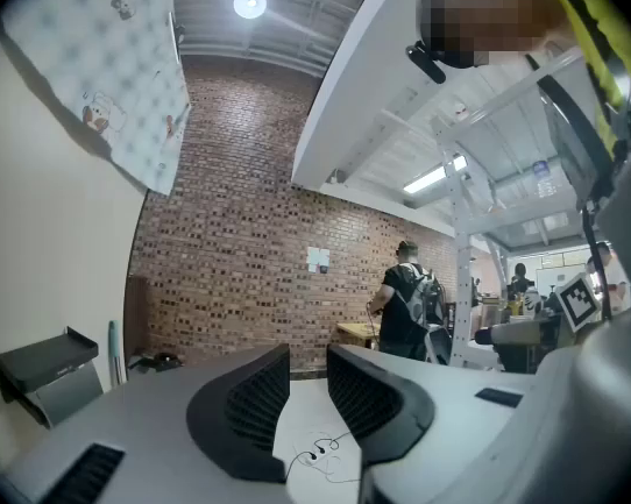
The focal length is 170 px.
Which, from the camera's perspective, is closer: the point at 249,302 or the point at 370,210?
the point at 249,302

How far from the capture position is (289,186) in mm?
2091

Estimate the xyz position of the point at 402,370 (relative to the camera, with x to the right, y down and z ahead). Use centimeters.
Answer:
(3.9, 5.3, 6.5)

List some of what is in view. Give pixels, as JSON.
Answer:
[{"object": "person", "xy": [406, 300]}]

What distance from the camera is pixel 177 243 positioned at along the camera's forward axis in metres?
1.610

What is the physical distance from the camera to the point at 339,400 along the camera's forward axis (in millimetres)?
84

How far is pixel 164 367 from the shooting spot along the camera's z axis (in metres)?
1.276

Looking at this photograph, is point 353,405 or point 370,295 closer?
point 353,405

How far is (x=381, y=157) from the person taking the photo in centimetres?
205.9

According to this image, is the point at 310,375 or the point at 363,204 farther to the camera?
the point at 363,204

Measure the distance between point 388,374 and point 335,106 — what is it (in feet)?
4.793

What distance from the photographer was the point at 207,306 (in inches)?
66.16

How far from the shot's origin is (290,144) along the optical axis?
2134mm

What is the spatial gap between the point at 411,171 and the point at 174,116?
266.6 cm

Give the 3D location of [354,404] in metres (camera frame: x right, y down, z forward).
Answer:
(0.020, 0.078, 0.071)

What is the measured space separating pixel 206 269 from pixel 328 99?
1911mm

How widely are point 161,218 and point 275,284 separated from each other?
1.507 metres

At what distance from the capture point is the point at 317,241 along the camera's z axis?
215.9cm
